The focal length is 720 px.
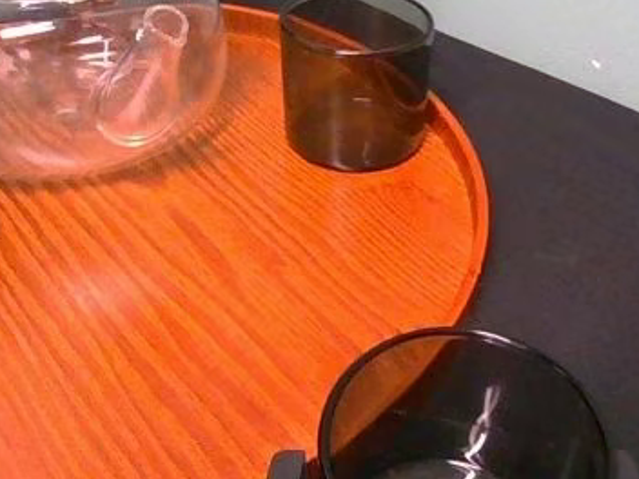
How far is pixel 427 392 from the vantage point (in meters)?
0.189

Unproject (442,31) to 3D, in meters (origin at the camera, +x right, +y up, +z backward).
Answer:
(0.080, 0.136, -0.464)

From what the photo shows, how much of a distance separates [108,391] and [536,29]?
1.033 feet

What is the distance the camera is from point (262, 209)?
0.996 feet

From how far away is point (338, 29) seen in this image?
33.7cm

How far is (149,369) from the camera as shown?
0.788ft

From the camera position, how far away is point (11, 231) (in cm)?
29.5

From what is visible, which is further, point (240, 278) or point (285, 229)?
point (285, 229)

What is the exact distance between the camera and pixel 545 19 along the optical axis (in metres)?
0.406

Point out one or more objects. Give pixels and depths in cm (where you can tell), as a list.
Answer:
- dark smoked glass (463, 450)
- clear glass teapot (26, 29)
- round wooden tray (117, 338): 25.0 cm

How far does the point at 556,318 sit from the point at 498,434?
8.3 centimetres

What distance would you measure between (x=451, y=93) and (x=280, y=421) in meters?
0.232

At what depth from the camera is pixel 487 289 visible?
27.0cm

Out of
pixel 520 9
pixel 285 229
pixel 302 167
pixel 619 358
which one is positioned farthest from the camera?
pixel 520 9

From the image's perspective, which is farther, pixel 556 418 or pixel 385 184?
pixel 385 184

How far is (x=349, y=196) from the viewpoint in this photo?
1.014 feet

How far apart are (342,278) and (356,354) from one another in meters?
0.038

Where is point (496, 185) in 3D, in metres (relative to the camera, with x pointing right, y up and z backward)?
(0.081, 0.025, -0.323)
